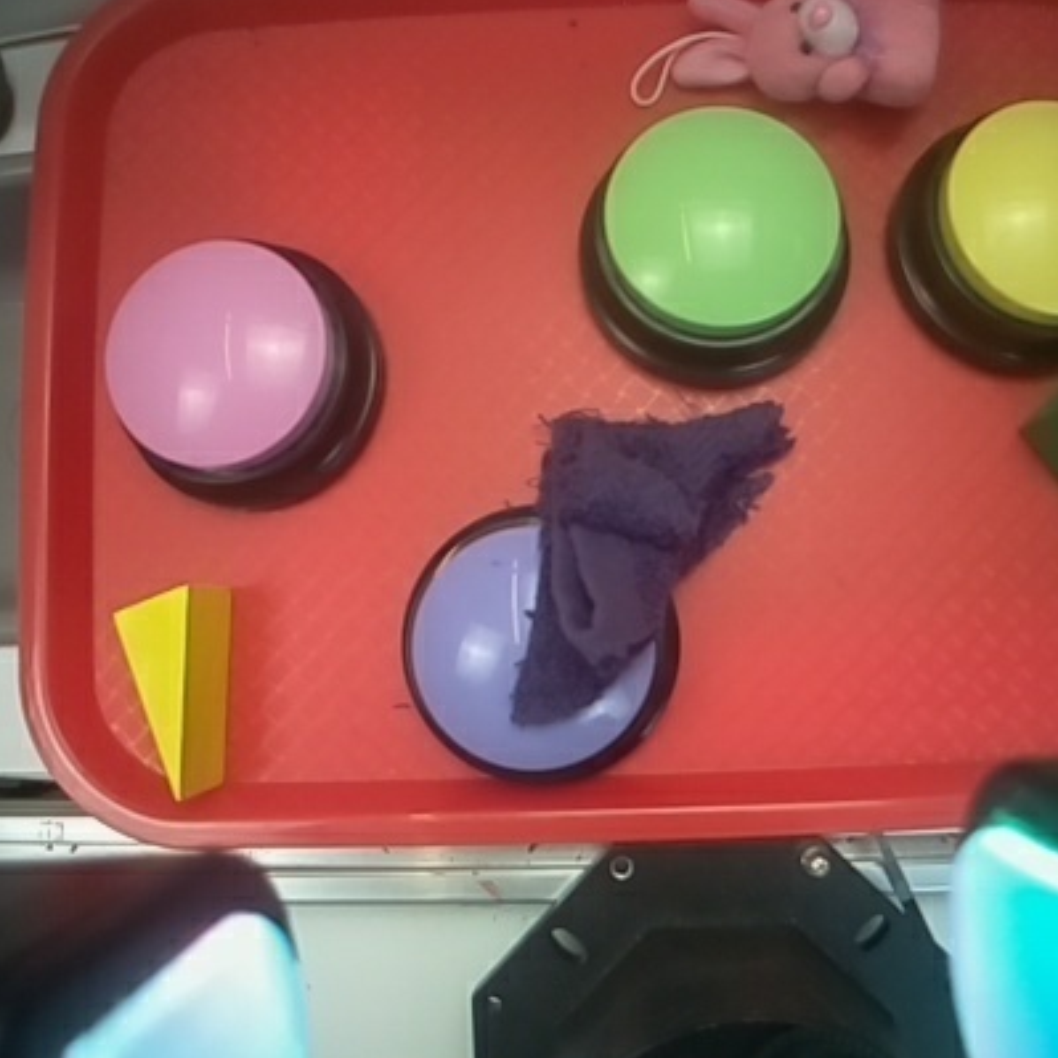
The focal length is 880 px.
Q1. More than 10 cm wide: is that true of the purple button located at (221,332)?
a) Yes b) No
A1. b

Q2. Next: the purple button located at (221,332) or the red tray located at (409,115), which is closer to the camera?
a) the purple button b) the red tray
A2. a

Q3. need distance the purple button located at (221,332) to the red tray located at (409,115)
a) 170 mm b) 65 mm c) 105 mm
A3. c

